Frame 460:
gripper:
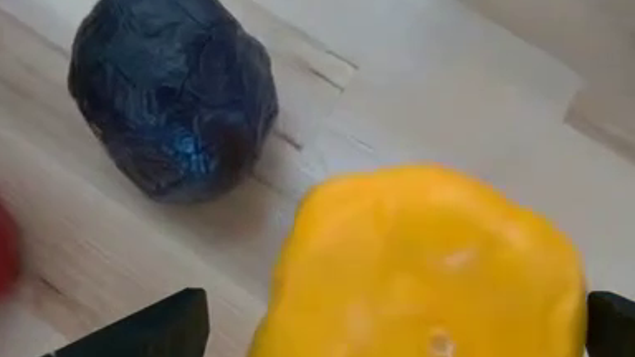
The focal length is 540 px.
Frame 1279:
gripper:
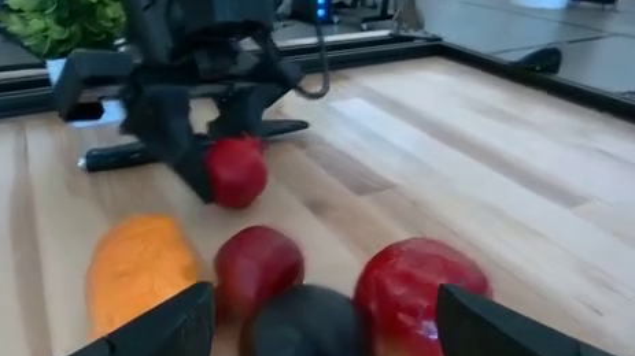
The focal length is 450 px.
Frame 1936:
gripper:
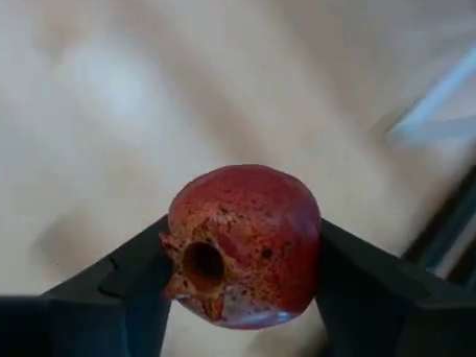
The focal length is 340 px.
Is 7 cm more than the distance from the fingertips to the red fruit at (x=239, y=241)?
Yes
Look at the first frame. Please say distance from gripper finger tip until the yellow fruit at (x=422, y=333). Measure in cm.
1.0
